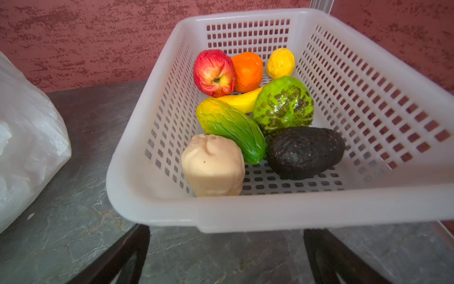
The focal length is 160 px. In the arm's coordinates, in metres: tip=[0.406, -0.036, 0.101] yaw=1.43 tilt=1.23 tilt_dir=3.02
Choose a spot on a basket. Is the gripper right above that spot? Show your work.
Basket: at (269, 216)
Where the gripper would land: (225, 230)
Error right in the picture ≈ 0.026 m
Error up in the picture ≈ 0.004 m
Picture right, in the arm's axes = (cos(yaw), sin(yaw)) = (cos(1.43), sin(1.43)) = (0.140, 0.990)
Picture up, in the arm's axes = (-sin(yaw), cos(yaw)) = (-0.990, 0.140)
Move = error right × picture right + error up × picture up = 0.026 × (0.140, 0.990) + 0.004 × (-0.990, 0.140) = (0.000, 0.026) m
Goal = tip + move = (0.406, -0.036) + (0.000, 0.026) = (0.406, -0.010) m
Length of the move = √(0.000² + 0.026²) = 0.026 m
Lined up (within 0.02 m)? 0.026 ≥ 0.02, so no
